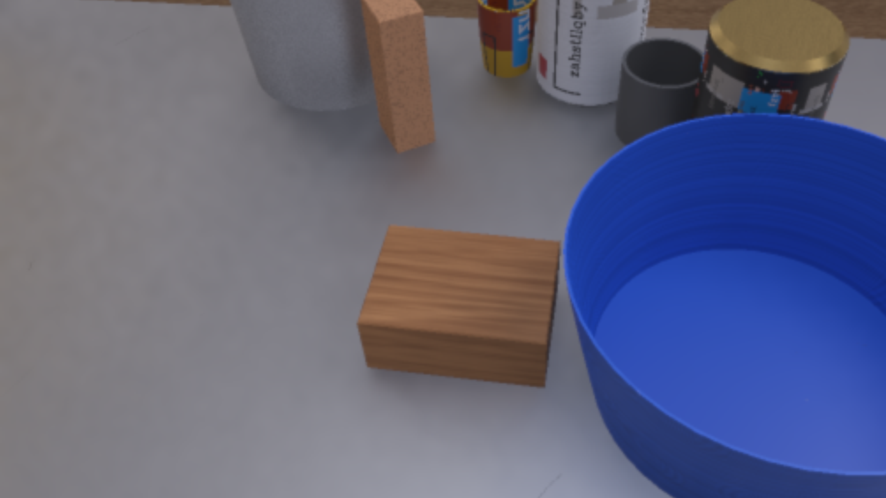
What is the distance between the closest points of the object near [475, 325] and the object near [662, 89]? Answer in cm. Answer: around 13.1 centimetres
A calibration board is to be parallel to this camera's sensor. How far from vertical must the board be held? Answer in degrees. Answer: around 47 degrees
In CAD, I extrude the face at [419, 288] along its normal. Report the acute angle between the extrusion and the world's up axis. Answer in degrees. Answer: around 0 degrees
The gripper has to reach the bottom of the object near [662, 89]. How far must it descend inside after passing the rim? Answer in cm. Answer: around 5.1 centimetres
